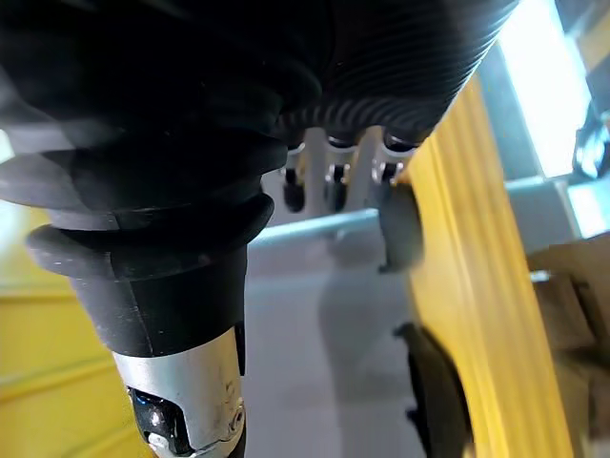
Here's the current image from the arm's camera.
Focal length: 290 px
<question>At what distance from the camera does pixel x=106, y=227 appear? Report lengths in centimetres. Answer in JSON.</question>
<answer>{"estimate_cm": 6.0}</answer>
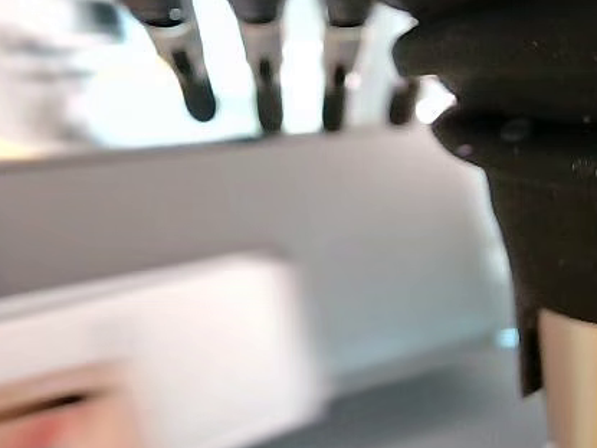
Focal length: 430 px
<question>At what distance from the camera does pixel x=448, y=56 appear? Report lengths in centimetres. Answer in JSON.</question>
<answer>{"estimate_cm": 6.0}</answer>
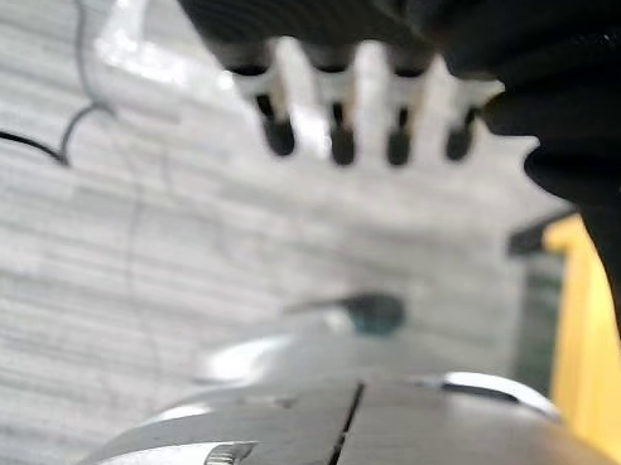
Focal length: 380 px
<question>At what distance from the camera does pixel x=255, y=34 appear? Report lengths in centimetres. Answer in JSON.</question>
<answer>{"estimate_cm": 10.0}</answer>
